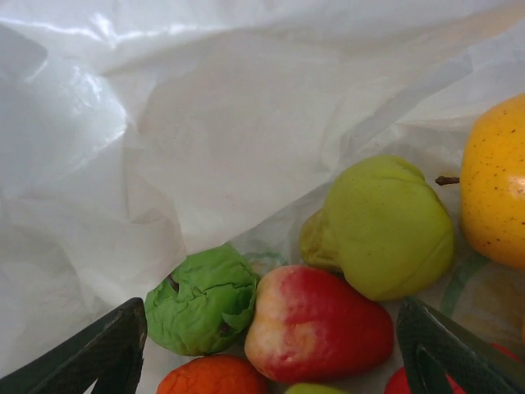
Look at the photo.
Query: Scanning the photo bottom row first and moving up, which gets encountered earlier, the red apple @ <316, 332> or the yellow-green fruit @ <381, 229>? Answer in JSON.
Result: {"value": "the red apple"}
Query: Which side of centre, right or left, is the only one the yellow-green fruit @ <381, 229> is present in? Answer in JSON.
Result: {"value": "right"}
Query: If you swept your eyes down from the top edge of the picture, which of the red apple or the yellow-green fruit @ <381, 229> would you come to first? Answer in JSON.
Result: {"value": "the yellow-green fruit"}
